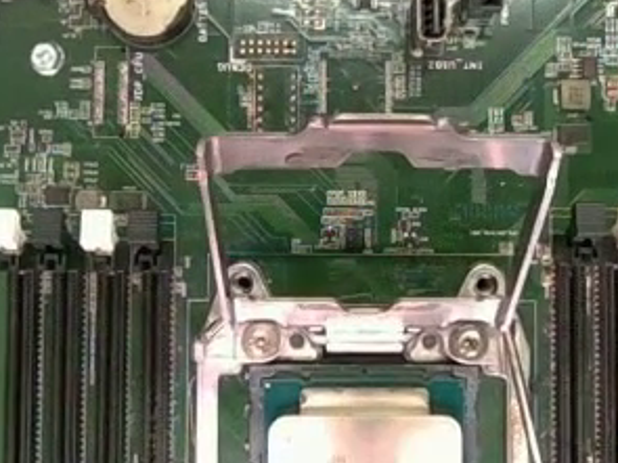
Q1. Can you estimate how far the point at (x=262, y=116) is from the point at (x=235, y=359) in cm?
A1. Roughly 6 centimeters.

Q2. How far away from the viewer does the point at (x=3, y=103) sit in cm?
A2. Roughly 19 centimeters.

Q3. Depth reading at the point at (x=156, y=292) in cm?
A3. Roughly 19 centimeters.

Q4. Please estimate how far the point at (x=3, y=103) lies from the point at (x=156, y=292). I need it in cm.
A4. Roughly 6 centimeters.

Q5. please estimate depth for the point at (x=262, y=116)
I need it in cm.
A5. Roughly 19 centimeters.

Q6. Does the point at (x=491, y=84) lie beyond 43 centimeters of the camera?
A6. No.

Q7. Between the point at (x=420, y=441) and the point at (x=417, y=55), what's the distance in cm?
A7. Roughly 9 centimeters.

